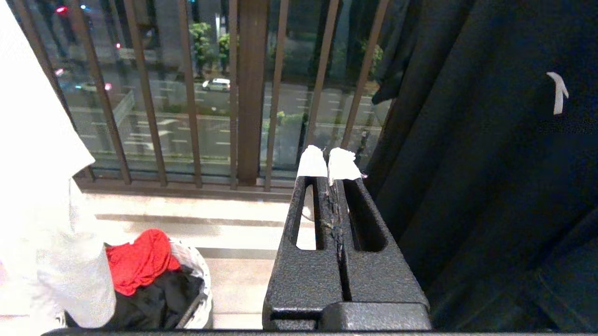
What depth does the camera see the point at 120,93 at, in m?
Looks like 0.937 metres.
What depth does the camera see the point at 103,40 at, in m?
Looks like 0.830 metres.
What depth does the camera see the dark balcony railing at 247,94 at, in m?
Looks like 0.925 metres.
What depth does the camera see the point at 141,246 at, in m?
Looks like 0.847 metres.
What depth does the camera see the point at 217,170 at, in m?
Looks like 1.134 metres.
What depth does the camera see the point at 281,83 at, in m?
Looks like 0.927 metres.
